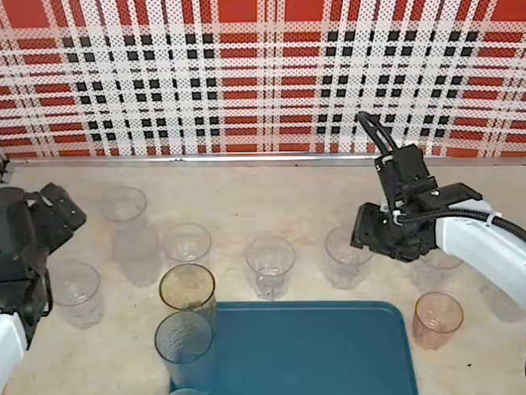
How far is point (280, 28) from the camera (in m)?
1.052
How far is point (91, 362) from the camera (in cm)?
96.1
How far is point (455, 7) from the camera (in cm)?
102.0
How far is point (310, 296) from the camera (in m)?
1.049
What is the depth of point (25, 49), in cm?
106.9
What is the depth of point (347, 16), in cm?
103.3
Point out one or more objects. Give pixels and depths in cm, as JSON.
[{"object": "blue frosted plastic cup", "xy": [185, 338], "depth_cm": 89.3}, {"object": "clear cup", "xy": [123, 205], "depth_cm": 112.0}, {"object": "teal plastic tray", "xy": [342, 387], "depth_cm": 91.6}, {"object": "clear cup beside frosted", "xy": [181, 242], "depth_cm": 106.9}, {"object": "frosted clear plastic cup", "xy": [135, 246], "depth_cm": 99.0}]
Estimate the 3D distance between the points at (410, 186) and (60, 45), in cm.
67.5
